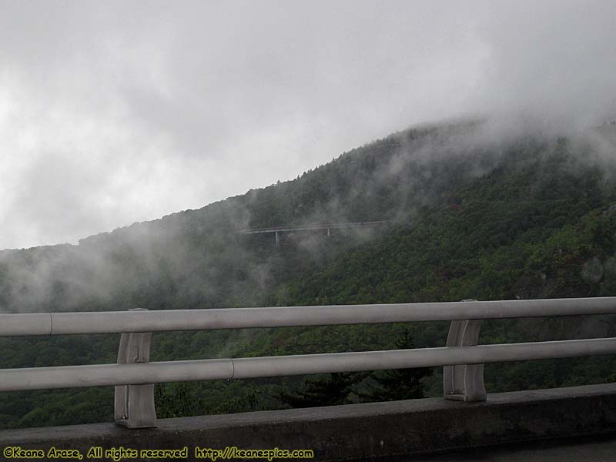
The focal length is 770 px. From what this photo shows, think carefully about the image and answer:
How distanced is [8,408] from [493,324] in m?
28.6

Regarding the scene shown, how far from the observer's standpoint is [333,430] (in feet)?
13.5

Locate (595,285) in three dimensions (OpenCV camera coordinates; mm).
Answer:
(24570, 4638, 65438)

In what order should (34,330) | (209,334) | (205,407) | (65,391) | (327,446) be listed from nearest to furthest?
(34,330)
(327,446)
(205,407)
(65,391)
(209,334)

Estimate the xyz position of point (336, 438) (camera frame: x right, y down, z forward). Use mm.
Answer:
(155, 1116, 4121)

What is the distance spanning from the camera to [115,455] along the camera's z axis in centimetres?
359

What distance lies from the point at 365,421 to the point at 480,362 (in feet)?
2.66

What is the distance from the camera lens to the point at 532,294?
69000 millimetres

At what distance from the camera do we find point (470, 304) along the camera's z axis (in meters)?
4.39

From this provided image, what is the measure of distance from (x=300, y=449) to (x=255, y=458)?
268 mm

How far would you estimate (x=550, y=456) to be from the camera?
13.8ft

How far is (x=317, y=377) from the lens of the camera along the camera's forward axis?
29.7m

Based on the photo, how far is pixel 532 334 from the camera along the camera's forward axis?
46969mm

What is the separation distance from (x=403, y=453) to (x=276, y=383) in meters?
34.4

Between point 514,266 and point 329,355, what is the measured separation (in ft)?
247

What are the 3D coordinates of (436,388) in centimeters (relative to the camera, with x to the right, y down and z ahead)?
(588, 722, 3512)

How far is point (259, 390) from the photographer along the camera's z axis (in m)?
36.1

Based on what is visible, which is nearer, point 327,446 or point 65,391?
point 327,446

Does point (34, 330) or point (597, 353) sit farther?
point (597, 353)

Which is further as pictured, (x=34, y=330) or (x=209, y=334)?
(x=209, y=334)

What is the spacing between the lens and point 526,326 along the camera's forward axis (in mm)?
49625

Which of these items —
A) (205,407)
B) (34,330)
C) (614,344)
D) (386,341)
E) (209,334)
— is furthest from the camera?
(209,334)

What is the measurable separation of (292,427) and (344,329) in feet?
163
